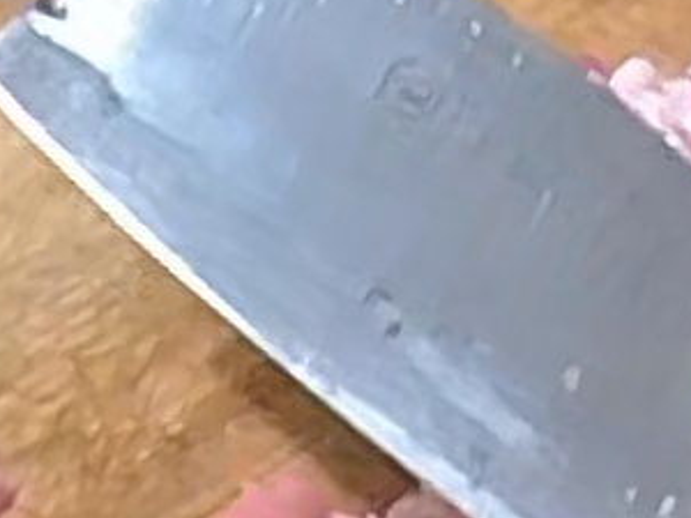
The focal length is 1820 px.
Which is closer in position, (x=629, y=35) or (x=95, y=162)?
(x=95, y=162)

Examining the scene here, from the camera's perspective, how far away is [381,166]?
368 millimetres

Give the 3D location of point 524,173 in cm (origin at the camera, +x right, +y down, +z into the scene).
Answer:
(3.6, -1.7, 37.0)

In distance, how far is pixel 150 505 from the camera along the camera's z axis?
0.431 metres

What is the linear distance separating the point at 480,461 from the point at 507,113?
76 millimetres

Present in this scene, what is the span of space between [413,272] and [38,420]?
0.133 metres

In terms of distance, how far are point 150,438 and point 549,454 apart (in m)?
0.133

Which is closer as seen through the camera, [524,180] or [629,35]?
[524,180]

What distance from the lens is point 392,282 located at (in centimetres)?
35.8

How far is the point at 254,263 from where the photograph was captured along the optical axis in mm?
358

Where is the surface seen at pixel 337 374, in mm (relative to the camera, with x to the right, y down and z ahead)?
(-2, 22, 350)

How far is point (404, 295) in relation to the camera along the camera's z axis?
1.170 feet

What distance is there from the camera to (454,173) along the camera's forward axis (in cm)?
36.9

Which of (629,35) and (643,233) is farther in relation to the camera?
(629,35)

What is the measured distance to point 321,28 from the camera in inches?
15.04

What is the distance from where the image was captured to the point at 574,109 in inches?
14.81

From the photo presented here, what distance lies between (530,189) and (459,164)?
0.050ft

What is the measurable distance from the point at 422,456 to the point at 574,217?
0.060 meters

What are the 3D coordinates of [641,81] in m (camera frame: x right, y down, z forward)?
(0.079, -0.047, 0.488)

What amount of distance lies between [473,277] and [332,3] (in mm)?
68

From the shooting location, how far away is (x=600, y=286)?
1.184 feet
